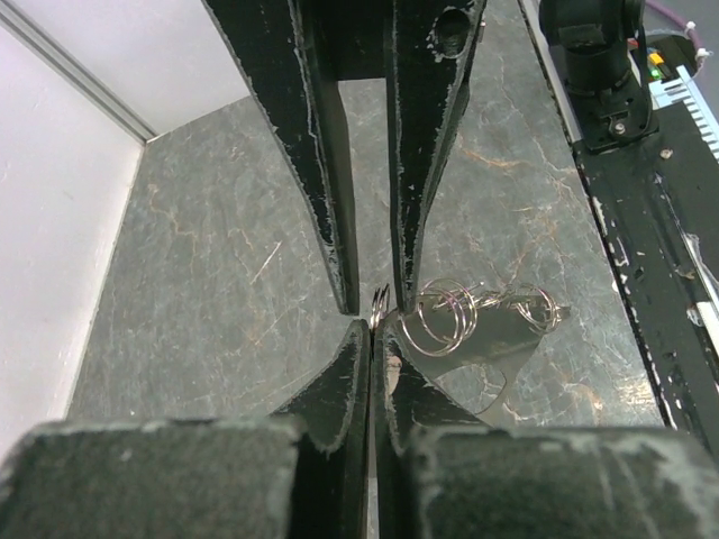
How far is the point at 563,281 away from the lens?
450 millimetres

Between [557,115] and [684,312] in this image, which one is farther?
[557,115]

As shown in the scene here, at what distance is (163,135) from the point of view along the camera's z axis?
0.93m

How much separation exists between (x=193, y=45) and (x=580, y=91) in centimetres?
63.0

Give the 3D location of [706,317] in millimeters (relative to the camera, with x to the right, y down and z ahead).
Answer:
(282, 39, 380)

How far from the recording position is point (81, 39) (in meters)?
0.81

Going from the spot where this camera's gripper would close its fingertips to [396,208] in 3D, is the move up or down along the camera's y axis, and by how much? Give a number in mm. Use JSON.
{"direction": "up", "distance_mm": 35}

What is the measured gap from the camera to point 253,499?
0.102 ft

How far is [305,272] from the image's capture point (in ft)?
1.97

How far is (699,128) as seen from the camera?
458 mm

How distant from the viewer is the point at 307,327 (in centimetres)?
55.8

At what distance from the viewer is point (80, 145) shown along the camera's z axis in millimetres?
846

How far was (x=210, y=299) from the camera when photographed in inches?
25.71

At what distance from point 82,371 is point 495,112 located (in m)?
0.66

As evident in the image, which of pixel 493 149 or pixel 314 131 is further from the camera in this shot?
pixel 493 149

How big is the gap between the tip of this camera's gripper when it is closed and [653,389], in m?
0.33

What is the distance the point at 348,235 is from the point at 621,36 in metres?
0.45

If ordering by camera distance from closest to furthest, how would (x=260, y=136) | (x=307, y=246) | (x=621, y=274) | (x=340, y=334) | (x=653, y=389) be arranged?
(x=653, y=389)
(x=621, y=274)
(x=340, y=334)
(x=307, y=246)
(x=260, y=136)

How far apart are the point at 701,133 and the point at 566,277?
19.7 cm

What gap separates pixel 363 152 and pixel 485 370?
350 millimetres

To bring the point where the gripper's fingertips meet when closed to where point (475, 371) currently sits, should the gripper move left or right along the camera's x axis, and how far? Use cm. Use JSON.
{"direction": "right", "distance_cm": 10.4}

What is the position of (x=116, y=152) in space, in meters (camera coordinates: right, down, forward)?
(-0.450, -0.218, 0.914)

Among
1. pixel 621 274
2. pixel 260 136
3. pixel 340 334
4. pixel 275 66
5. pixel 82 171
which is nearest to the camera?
pixel 275 66

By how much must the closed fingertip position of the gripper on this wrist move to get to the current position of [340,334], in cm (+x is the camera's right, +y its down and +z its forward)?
(-2.4, 5.2, 38.4)

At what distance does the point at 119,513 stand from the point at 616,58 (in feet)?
1.89

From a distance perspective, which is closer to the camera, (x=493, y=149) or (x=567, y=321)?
(x=567, y=321)

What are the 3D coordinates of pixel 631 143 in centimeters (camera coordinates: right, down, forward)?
(27.8, -12.9, 48.1)
